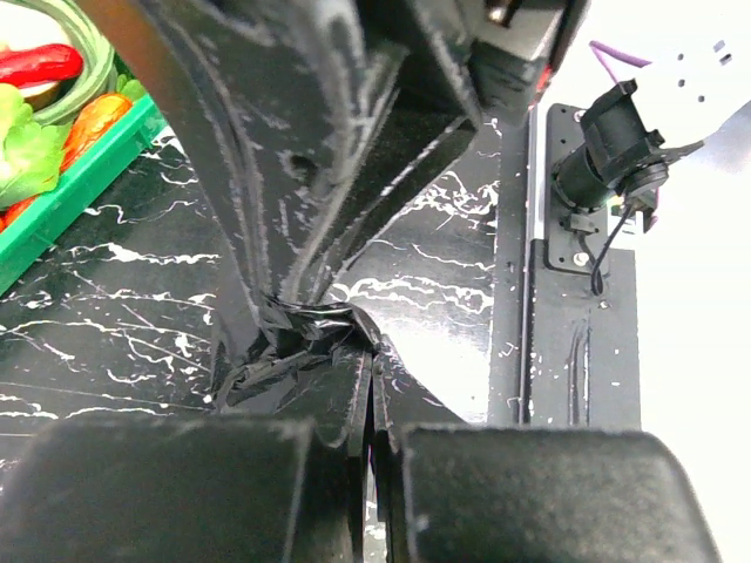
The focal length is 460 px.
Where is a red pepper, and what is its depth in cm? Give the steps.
Pixel: (48, 63)
Edges: (37, 47), (43, 83)
Apparent size = sqrt((43 - 37)^2 + (83 - 47)^2) = 36 px
True size: about 3.0 cm
Distance from the camera = focal length * true size / apparent size = 460 * 3.0 / 36 = 38.3 cm
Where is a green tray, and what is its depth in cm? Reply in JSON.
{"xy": [32, 233], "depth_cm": 36.2}
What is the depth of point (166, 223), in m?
0.432
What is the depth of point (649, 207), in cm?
51.8
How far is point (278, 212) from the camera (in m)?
0.086
